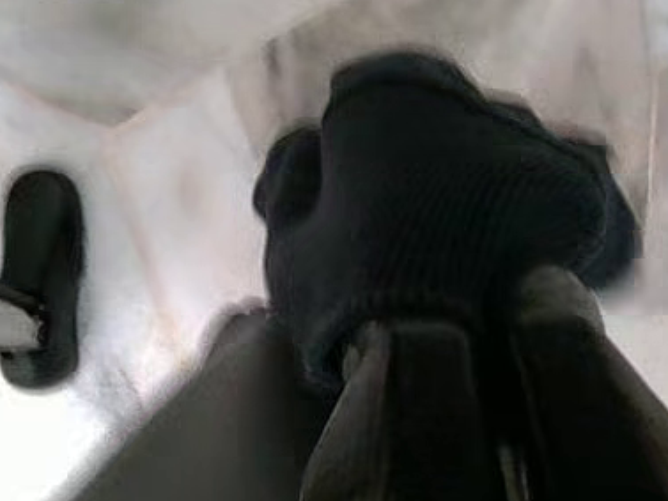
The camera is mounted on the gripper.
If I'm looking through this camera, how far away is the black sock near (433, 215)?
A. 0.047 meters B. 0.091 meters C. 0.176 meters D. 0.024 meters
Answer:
B.
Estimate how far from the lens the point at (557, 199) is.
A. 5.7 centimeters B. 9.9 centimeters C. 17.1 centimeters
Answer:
B.
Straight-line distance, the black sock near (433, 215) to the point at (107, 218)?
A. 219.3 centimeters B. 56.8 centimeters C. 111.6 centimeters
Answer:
B.
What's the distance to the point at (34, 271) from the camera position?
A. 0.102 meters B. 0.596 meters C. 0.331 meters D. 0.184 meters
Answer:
B.
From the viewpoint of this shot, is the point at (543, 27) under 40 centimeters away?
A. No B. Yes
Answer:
A.
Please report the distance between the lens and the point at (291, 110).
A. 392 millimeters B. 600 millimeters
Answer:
B.
